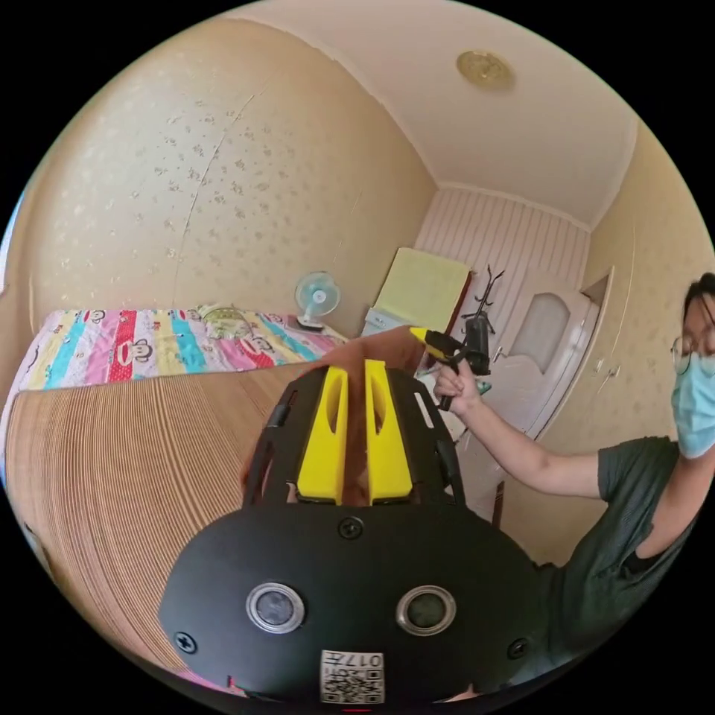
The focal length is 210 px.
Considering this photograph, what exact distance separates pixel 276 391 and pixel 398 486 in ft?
3.12

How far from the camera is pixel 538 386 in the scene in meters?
2.40

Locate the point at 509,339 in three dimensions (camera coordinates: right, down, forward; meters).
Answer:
(2.130, -0.357, 2.562)

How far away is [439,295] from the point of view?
2749mm

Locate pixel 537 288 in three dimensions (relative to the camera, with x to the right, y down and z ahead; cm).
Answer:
(248.6, -106.1, 221.0)

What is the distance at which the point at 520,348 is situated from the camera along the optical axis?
8.237 ft

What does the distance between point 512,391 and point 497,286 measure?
5.072 feet

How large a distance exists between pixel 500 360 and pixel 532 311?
0.87 meters

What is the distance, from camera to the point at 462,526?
0.04 meters

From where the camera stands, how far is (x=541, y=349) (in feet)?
7.68

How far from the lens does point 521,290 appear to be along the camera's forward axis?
234.3 centimetres

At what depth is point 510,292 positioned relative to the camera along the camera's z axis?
7.991ft

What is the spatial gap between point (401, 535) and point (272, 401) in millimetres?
902

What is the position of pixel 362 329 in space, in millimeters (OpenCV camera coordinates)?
(26, -545, 3284)

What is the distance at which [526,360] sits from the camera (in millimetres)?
2462

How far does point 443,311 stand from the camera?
9.050 ft

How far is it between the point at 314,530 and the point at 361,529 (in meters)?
0.01

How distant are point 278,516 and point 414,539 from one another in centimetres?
3.8
